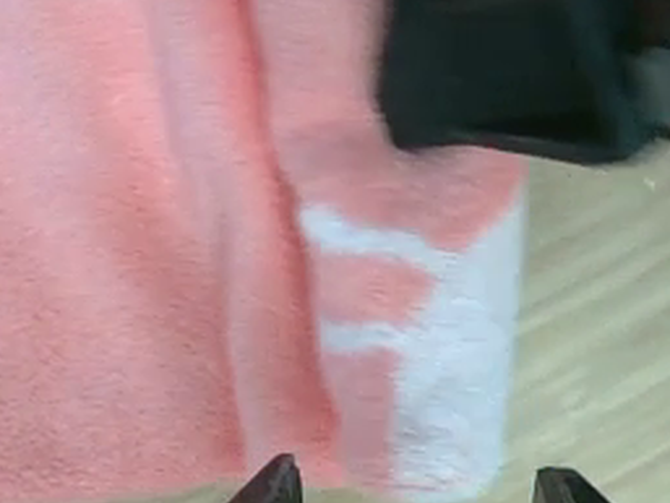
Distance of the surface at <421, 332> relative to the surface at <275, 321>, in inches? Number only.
1.6
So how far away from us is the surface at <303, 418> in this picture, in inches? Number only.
9.2
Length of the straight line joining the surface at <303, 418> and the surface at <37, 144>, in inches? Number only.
3.3
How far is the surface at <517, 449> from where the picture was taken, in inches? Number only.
10.1
